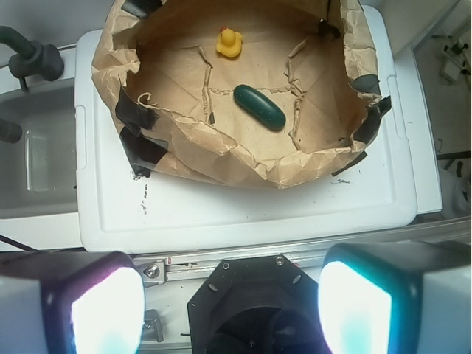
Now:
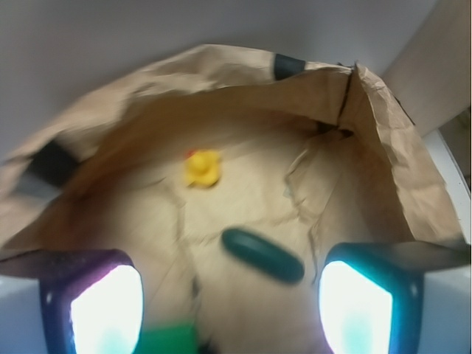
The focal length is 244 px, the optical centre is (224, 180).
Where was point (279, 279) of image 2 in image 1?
[268, 124]
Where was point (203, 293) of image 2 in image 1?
[216, 124]
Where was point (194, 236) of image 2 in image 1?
[216, 88]
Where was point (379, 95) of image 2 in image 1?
out of view
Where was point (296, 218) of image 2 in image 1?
[288, 91]
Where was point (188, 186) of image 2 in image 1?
[217, 55]
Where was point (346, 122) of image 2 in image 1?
[333, 18]
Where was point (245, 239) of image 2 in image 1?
[250, 91]
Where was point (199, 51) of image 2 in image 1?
out of view
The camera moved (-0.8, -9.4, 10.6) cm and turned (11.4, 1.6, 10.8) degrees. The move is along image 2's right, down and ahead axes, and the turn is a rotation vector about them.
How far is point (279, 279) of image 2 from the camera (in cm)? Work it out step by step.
In image 1: (268, 124)
Lens distortion: small
Without the rotation = (268, 124) rotated by (-11.4, -1.6, -10.8) degrees = (253, 167)
Shift in y = 167 - 279 = -112 px
Pixels from centre = 167 - 180 = -13 px
Depth = (focal length · move down - pixels from centre · move ahead) / shift = (244 · (-9.4) - (-13) · 10.6) / (-112) = (-2293.6 - (-137.8)) / (-112) = -2155.8 / (-112) = 19.2 cm
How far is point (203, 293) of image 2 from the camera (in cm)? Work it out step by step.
In image 1: (216, 124)
Lens distortion: small
Without the rotation = (216, 124) rotated by (-11.4, -1.6, -10.8) degrees = (204, 176)
Shift in y = 176 - 293 = -117 px
Pixels from centre = 176 - 180 = -4 px
Depth = (focal length · move down - pixels from centre · move ahead) / shift = (244 · (-9.4) - (-4) · 10.6) / (-117) = (-2293.6 - (-42.4)) / (-117) = -2251.2 / (-117) = 19.2 cm
